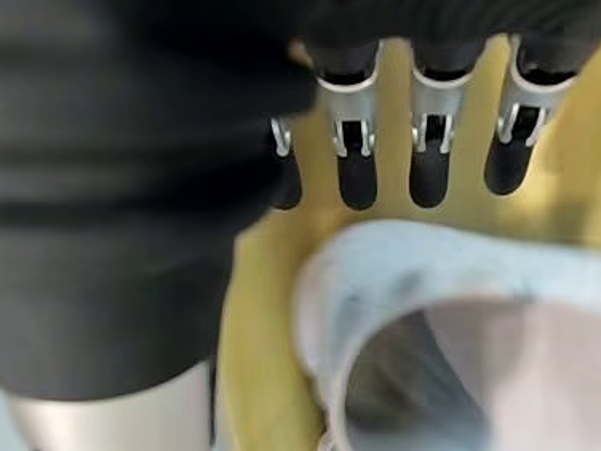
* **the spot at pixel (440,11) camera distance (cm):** 7.2
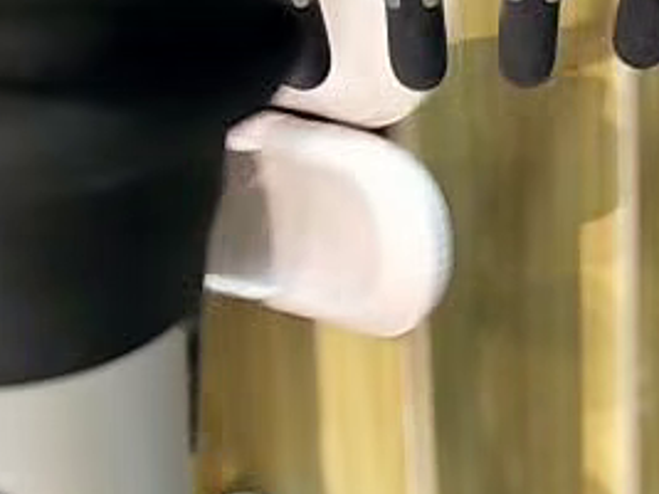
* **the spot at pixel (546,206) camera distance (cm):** 47.7
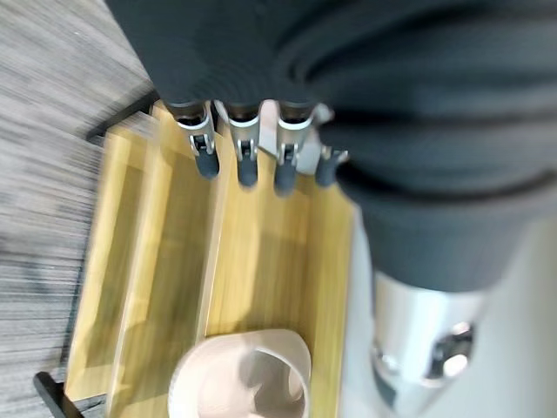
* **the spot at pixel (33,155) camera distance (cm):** 51.2
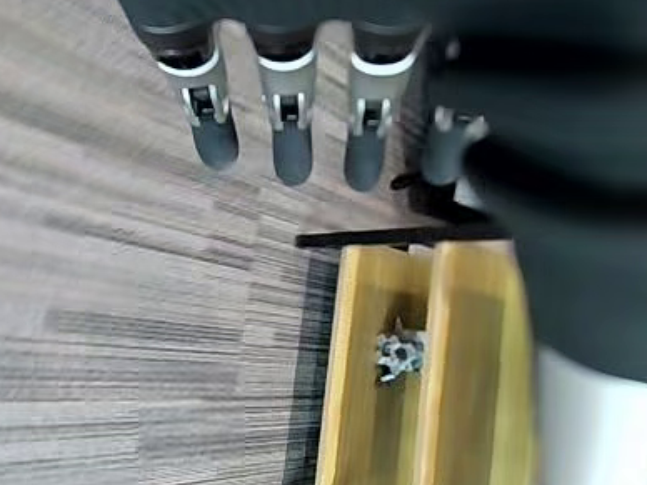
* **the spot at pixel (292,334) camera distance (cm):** 89.3
